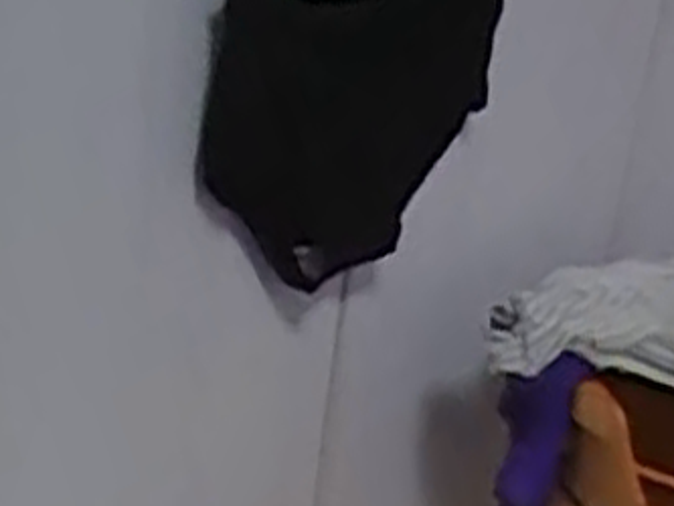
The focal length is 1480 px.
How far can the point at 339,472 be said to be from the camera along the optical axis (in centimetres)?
133.2

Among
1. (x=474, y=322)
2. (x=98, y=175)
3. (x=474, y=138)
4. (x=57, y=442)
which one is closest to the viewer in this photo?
(x=98, y=175)

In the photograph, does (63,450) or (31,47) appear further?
(63,450)

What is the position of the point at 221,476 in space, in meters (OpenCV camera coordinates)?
(-0.097, 0.188, 1.241)

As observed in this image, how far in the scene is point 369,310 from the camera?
122.0cm

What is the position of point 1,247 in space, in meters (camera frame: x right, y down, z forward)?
(-0.198, -0.003, 0.876)

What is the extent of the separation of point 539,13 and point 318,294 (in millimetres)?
281

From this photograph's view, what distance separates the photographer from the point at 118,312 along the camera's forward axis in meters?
1.05

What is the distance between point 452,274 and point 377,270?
10.8cm

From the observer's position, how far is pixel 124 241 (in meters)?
1.01

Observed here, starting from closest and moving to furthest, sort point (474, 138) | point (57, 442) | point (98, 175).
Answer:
1. point (98, 175)
2. point (57, 442)
3. point (474, 138)

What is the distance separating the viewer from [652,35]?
130.2 centimetres

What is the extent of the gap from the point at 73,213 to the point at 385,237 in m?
0.31

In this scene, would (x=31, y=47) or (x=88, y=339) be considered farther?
(x=88, y=339)

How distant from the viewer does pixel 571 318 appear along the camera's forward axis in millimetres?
1167

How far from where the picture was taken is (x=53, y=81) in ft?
2.86

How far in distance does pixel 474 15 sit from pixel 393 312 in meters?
0.28

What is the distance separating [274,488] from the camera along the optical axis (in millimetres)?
1291

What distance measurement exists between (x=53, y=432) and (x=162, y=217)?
0.572 ft

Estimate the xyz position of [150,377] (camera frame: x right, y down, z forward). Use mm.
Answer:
(-140, 94, 1116)

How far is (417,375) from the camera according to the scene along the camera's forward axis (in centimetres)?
133.5

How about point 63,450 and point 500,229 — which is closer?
point 63,450

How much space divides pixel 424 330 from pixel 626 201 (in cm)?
24.9
